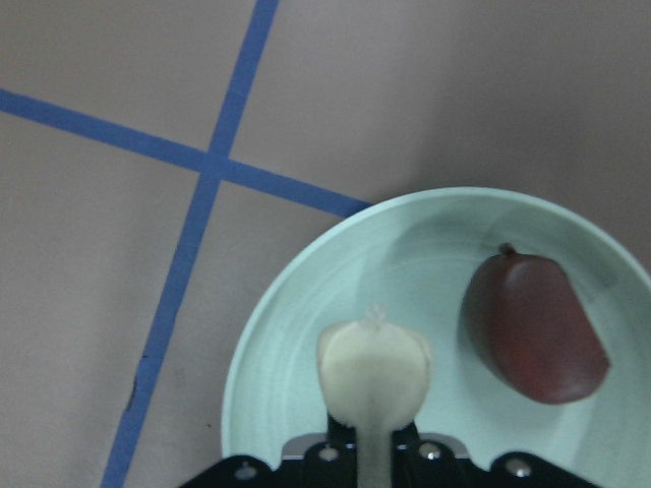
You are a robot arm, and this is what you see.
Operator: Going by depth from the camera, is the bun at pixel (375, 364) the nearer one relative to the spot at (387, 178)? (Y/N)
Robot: Y
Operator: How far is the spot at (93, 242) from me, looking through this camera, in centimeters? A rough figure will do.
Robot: about 21 cm
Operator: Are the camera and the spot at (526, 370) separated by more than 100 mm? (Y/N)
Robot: Y
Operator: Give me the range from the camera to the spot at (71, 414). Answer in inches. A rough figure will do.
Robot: about 8 in
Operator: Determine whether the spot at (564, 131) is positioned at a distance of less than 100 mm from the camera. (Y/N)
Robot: N
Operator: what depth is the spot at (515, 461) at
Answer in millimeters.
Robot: about 106 mm
